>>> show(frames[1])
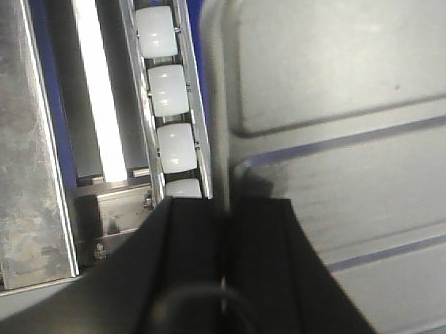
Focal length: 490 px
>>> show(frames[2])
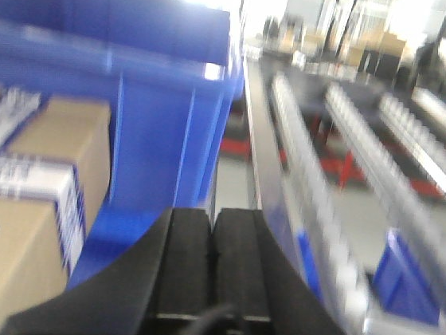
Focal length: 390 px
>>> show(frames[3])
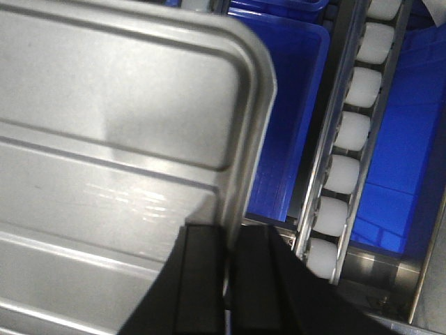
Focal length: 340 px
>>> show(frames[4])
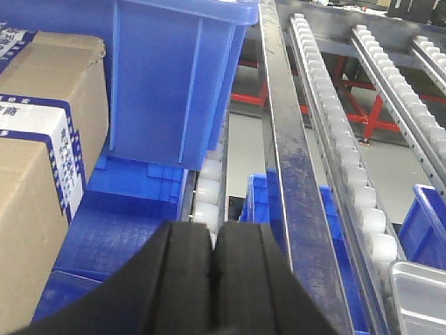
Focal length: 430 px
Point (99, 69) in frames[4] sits 34 cm from the camera.
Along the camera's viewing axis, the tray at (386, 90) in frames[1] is 13 cm out.
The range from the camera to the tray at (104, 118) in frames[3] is 12 cm.
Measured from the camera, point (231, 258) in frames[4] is 10 cm away.
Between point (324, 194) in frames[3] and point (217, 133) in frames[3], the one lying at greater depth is point (324, 194) in frames[3].
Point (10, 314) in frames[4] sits 24 cm from the camera.
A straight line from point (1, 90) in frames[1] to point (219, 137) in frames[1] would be 18 cm long.
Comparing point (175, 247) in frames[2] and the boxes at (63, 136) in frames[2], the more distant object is the boxes at (63, 136) in frames[2].
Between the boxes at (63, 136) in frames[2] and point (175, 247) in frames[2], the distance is 25 cm.
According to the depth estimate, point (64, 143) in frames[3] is 13 cm from the camera.
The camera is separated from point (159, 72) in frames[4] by 36 cm.
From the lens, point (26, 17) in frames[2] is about 59 cm away.
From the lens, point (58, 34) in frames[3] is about 11 cm away.
